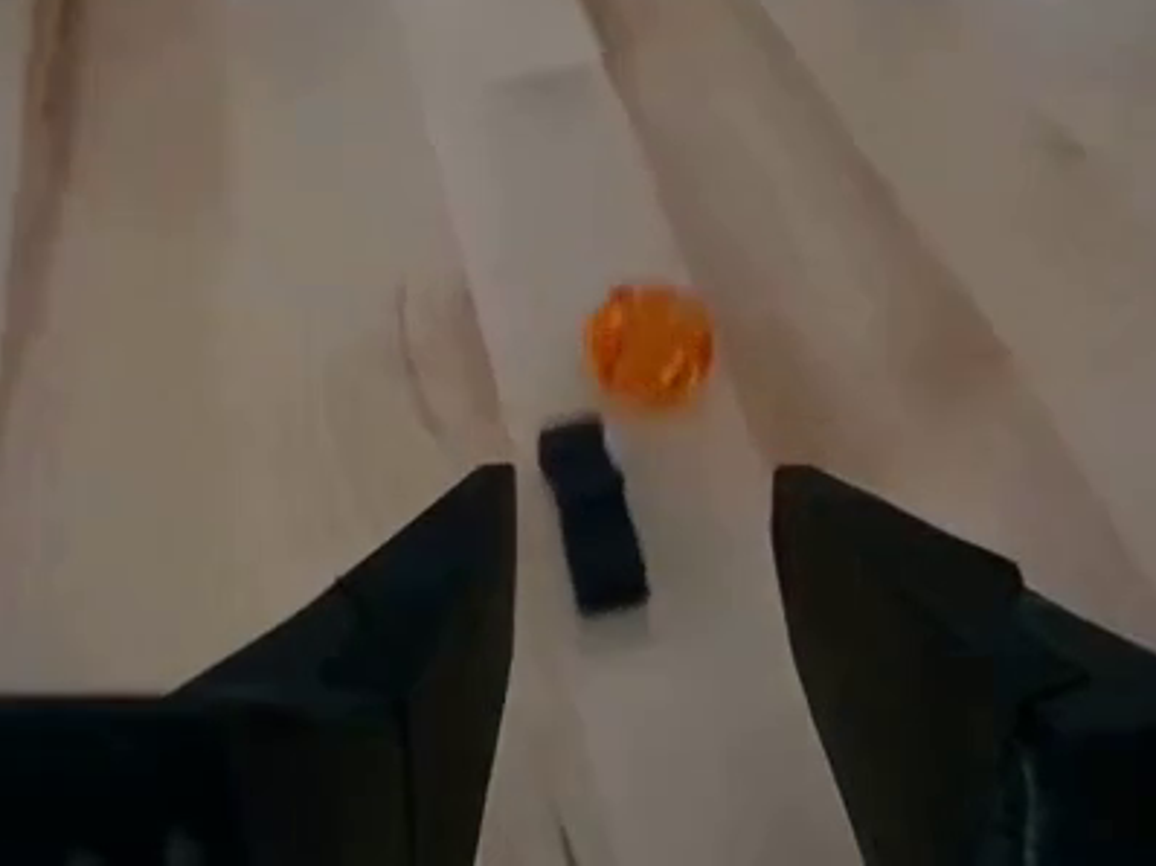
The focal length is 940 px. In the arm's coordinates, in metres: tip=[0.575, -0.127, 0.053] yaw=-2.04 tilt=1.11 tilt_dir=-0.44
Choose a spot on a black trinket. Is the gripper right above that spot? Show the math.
Black trinket: at (591, 518)
Going straight down, the gripper lands at: (670, 679)
Error right in the image ≈ -0.011 m
Error up in the image ≈ 0.024 m
Image right, in the arm's axes = (cos(yaw), sin(yaw)) = (cos(-2.04), sin(-2.04)) = (-0.452, -0.892)
Image up, in the arm's axes = (-sin(yaw), cos(yaw)) = (0.892, -0.452)
Move = error right * image right + error up * image up = -0.011 * (-0.452, -0.892) + 0.024 * (0.892, -0.452) = (0.026, -0.001) m
New position = tip + move = (0.575, -0.127) + (0.026, -0.001) = (0.601, -0.128) m
Distance to move = sqrt(0.026^2 + (-0.001)^2) = 0.026 m
Lined up (within 0.02 m)? 0.026 >= 0.02, so no
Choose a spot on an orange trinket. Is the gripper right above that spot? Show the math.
Orange trinket: at (646, 344)
Going straight down, the gripper lands at: (670, 679)
Error right in the image ≈ -0.001 m
Error up in the image ≈ 0.059 m
Image right, in the arm's axes = (cos(yaw), sin(yaw)) = (cos(-2.04), sin(-2.04)) = (-0.452, -0.892)
Image up, in the arm's axes = (-sin(yaw), cos(yaw)) = (0.892, -0.452)
Move = error right * image right + error up * image up = -0.001 * (-0.452, -0.892) + 0.059 * (0.892, -0.452) = (0.053, -0.026) m
New position = tip + move = (0.575, -0.127) + (0.053, -0.026) = (0.628, -0.153) m
Distance to move = sqrt(0.053^2 + (-0.026)^2) = 0.059 m
Lined up (within 0.02 m)? 0.059 >= 0.02, so no
